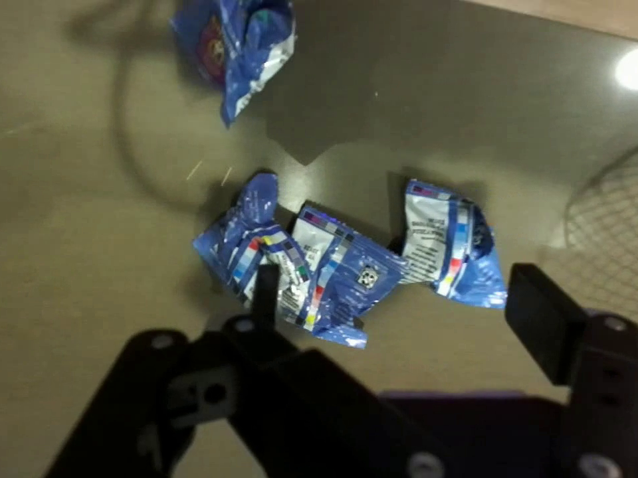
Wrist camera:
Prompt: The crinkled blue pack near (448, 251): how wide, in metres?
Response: 0.048 metres

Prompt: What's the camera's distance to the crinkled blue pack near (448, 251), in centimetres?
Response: 26.8 centimetres

